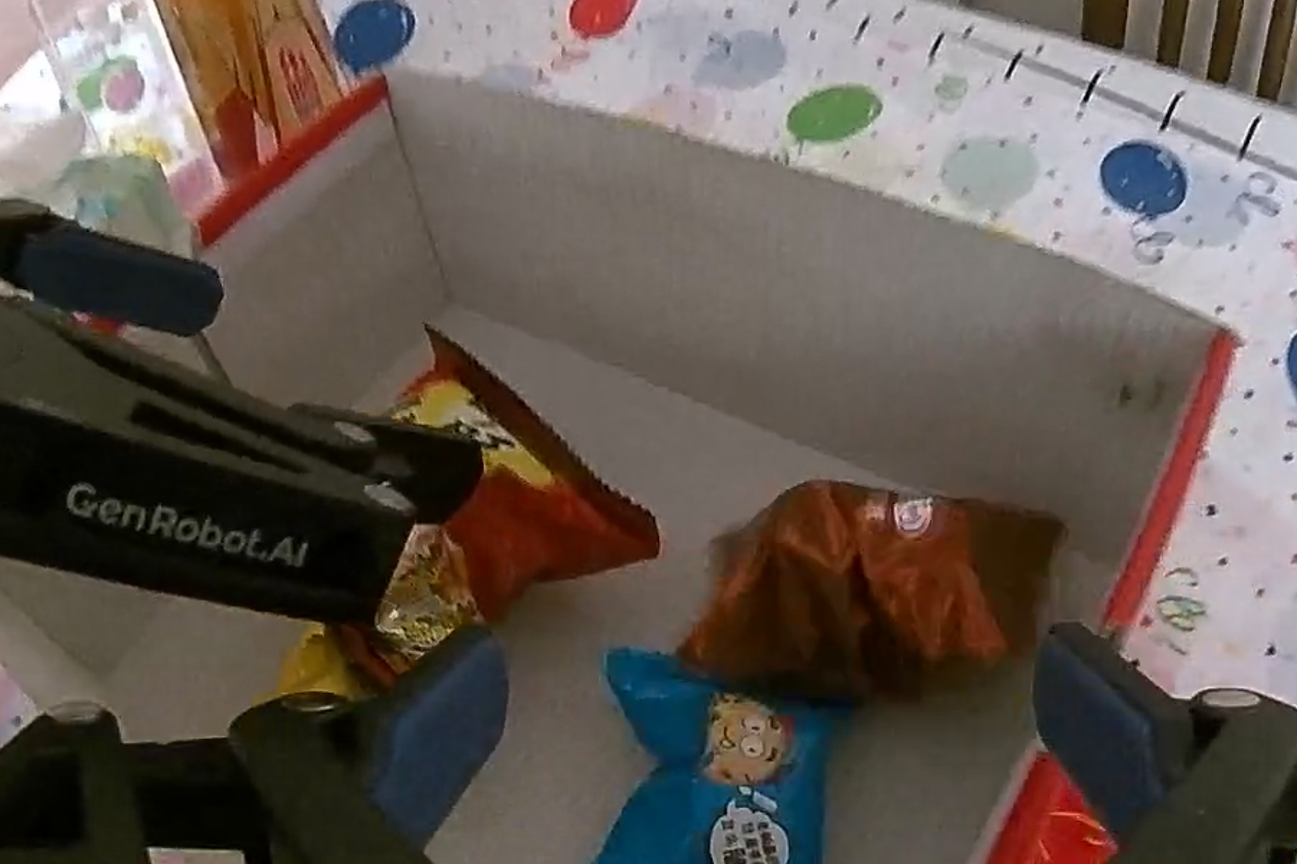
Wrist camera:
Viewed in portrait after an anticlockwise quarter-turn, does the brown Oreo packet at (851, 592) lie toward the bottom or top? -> Top.
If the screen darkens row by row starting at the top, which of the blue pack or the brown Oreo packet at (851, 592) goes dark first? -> The brown Oreo packet.
